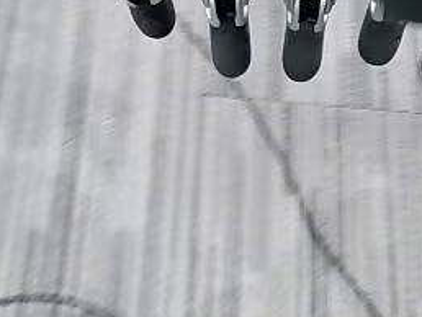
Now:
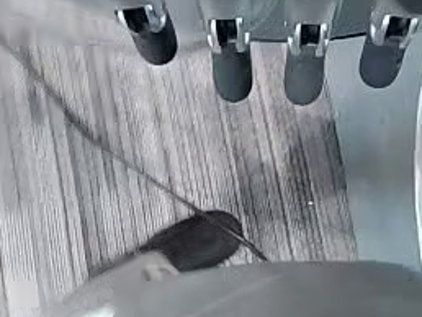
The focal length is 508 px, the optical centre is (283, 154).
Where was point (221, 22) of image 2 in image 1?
on the gripper
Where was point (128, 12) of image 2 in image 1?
on the gripper
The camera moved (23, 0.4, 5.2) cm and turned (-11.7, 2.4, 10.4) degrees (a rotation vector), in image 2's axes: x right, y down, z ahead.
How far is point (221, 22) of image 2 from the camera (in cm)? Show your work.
Match in image 1: it moves with the camera, so can't triangulate
Depth ≈ 15.8 cm
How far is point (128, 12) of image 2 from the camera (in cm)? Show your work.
Match in image 1: it moves with the camera, so can't triangulate
Depth ≈ 14.7 cm
